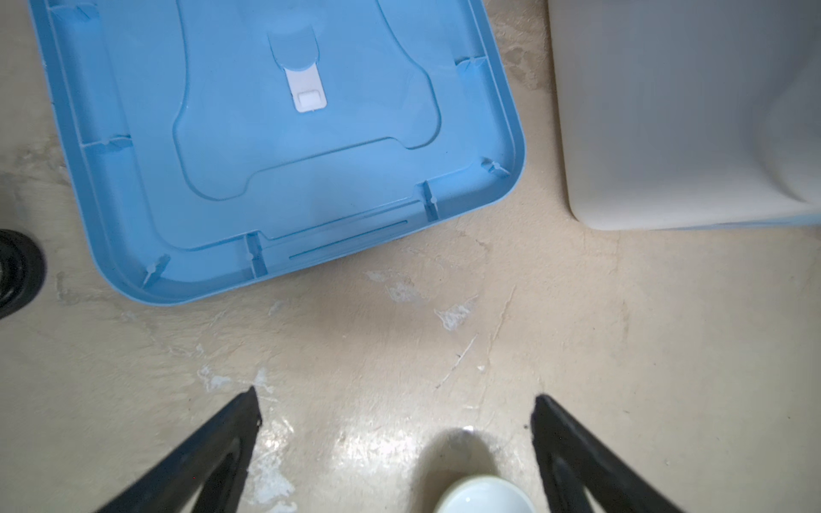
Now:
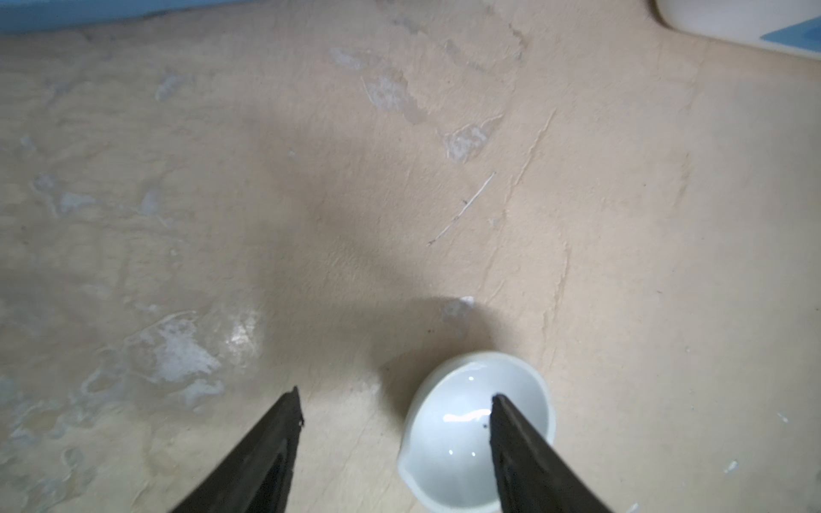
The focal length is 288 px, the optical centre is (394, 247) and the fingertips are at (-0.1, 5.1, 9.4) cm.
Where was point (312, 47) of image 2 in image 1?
[356, 273]
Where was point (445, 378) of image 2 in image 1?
[456, 496]
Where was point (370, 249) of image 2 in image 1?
[396, 395]
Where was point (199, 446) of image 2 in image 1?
out of view
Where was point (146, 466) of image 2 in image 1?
out of view
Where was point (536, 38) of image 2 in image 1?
[494, 244]
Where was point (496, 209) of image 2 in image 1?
[482, 359]
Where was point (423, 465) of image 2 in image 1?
out of view
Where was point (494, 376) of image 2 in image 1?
[492, 496]
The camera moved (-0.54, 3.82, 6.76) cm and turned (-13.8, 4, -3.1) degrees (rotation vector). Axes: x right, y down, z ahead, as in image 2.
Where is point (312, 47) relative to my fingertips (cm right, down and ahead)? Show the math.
In image 1: (356, 273)
Lens distortion: small, but non-square pixels can throw off triangulation
Estimated depth ≈ 10.3 cm
Right of the camera ≈ -2.9 cm
Down from the camera ≈ -6.7 cm
From the fingertips = (right, down, depth) - fingertips = (-2.9, -6.7, 10.3) - (-0.1, 5.1, 9.4) = (-2.8, -11.8, 0.9) cm
Between the fingers? no
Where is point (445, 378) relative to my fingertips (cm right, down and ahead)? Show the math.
In image 1: (456, 496)
Lens distortion: small, but non-square pixels can throw off triangulation
Estimated depth ≈ 10.4 cm
Right of the camera ≈ 1.9 cm
Down from the camera ≈ 4.4 cm
From the fingertips = (right, down, depth) - fingertips = (1.9, 4.4, 10.4) - (-0.1, 5.1, 9.4) = (2.0, -0.7, 1.0) cm
Between the fingers? maybe
